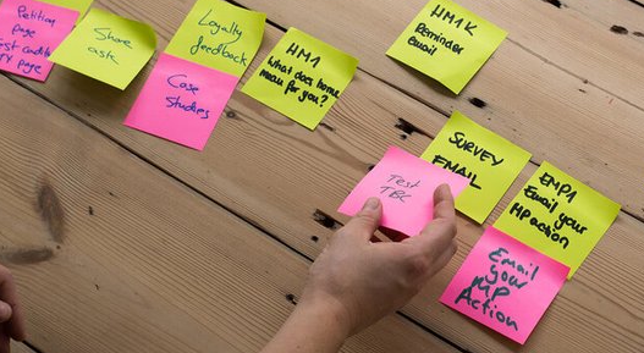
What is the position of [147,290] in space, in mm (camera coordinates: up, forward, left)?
(-117, 941, 180)

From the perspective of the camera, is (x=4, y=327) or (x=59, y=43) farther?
(x=59, y=43)

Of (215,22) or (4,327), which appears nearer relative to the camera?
(4,327)

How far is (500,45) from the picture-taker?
1010 mm

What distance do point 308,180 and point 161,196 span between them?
159mm

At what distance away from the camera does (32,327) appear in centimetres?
94

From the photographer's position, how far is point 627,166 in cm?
94

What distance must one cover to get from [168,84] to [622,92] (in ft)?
1.67

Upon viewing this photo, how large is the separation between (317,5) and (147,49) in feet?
0.67

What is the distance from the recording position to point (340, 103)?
3.29 ft

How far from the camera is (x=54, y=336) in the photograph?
94 centimetres

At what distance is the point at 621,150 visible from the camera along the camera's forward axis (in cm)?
95

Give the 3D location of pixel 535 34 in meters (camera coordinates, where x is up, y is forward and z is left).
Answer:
(0.16, 1.01, -0.24)

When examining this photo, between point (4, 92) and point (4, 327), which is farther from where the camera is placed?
point (4, 92)

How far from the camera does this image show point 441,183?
92 centimetres

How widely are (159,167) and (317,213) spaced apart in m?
0.18

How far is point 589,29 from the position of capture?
1.01m

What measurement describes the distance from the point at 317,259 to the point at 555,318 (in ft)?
0.80

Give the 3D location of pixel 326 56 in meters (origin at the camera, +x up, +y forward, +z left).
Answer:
(0.14, 1.02, -0.01)

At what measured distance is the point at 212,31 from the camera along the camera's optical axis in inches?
41.4

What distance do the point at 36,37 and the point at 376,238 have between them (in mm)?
485
